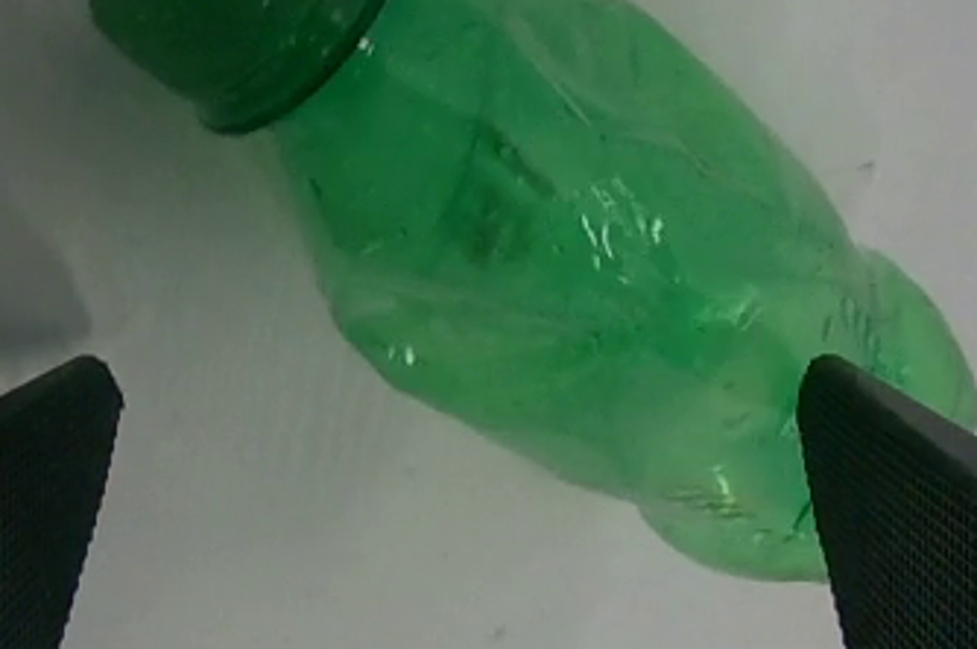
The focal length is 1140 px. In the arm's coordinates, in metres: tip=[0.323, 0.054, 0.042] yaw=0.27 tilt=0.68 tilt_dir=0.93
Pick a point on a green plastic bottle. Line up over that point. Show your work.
Green plastic bottle: pixel (571, 247)
Going straight down, the gripper lands at: (311, 322)
Error right in the picture ≈ 0.019 m
Error up in the picture ≈ 0.024 m
Picture right, in the arm's axes = (cos(yaw), sin(yaw)) = (cos(0.27), sin(0.27)) = (0.964, 0.267)
Picture up, in the arm's axes = (-sin(yaw), cos(yaw)) = (-0.267, 0.964)
Move = error right × picture right + error up × picture up = 0.019 × (0.964, 0.267) + 0.024 × (-0.267, 0.964) = (0.012, 0.028) m
Goal = tip + move = (0.323, 0.054) + (0.012, 0.028) = (0.335, 0.082) m
Length of the move = √(0.012² + 0.028²) = 0.030 m
Lined up before the move (within 0.02 m)? 0.030 ≥ 0.02, so no
